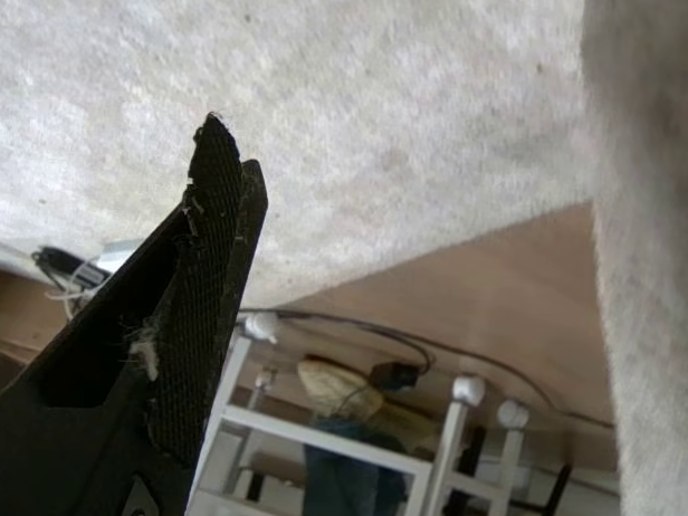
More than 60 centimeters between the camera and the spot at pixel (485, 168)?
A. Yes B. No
B
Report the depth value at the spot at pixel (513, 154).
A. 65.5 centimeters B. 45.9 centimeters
B
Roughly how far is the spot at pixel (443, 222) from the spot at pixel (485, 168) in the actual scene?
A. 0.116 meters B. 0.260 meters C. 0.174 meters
A
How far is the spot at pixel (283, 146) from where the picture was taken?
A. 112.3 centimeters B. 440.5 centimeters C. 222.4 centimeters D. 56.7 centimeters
D
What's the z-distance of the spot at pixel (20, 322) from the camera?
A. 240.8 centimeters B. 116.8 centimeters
B
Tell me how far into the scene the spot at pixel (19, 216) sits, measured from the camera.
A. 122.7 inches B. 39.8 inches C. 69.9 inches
B
